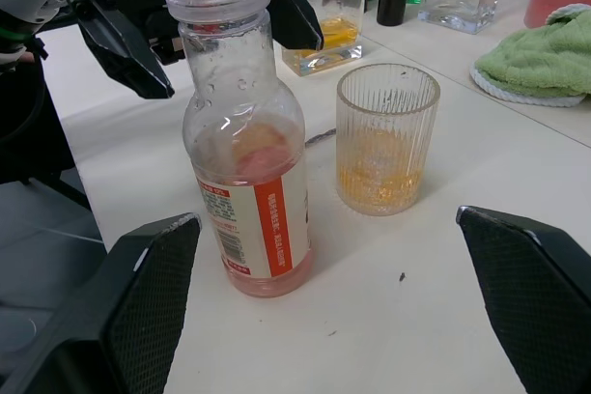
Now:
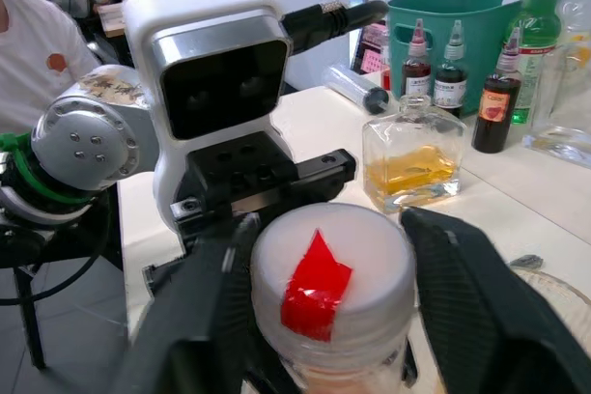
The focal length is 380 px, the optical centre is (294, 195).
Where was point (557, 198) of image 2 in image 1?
[441, 55]
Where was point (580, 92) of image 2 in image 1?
out of view
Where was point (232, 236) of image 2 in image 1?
on the gripper
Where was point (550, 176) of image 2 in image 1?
[438, 40]
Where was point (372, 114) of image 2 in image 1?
hidden
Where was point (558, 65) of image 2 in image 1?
out of view
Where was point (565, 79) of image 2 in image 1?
out of view
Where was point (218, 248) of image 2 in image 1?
on the gripper
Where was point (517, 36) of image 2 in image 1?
out of view
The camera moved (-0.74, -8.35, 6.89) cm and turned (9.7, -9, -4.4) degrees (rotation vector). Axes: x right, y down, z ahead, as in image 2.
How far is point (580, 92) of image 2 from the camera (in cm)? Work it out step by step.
In image 1: out of view, so can't triangulate
Depth: about 41.4 cm
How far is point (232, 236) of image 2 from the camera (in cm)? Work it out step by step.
In image 1: it moves with the camera, so can't triangulate
Depth: about 7.8 cm
